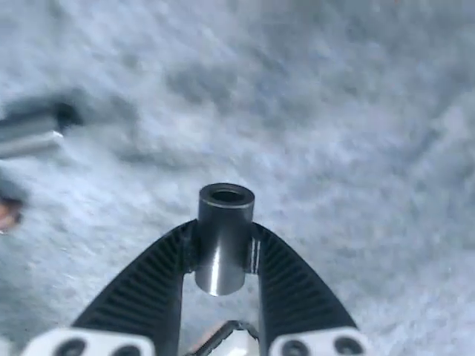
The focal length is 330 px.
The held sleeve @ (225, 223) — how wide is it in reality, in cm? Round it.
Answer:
I'd say 2 centimeters.
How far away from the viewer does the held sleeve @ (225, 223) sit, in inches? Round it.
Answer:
Somewhere near 4 inches.
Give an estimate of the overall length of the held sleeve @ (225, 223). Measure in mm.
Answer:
About 39 millimeters.
